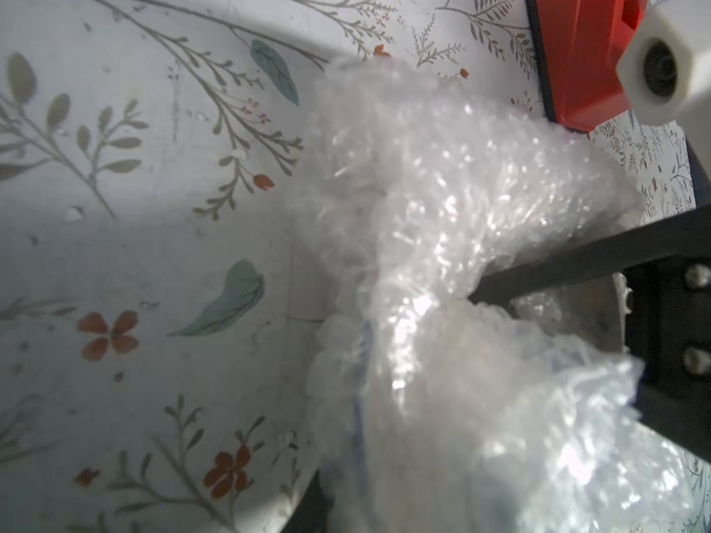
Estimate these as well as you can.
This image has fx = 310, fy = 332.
How far in front of the tool tip does the red tape dispenser at [586, 18] sit along the gripper's pointing direction, ignoring sideways offset? Round it. Use a full sentence.
Along where the gripper points, the separation between its tips and the red tape dispenser at [586, 18] is 19 cm.
In the image from the wrist camera, what shift lines the gripper up on the bubble wrap at [474, 419]? Round it. Use a full sentence.
The planar move that aligns the end effector with the bubble wrap at [474, 419] is 2 cm to the right and 3 cm up.
How far must the arm move sideways so the gripper is aligned with the red tape dispenser at [586, 18]? Round it. Use a full sentence.
Measured left/right from the fingertips, the red tape dispenser at [586, 18] sits 12 cm to the right.
Along the gripper frame's vertical axis, how far is the red tape dispenser at [586, 18] from where the gripper points? Round it. Use a full sentence.
In tool coordinates, the vertical delta from the gripper's pointing axis to the red tape dispenser at [586, 18] is 12 cm up.
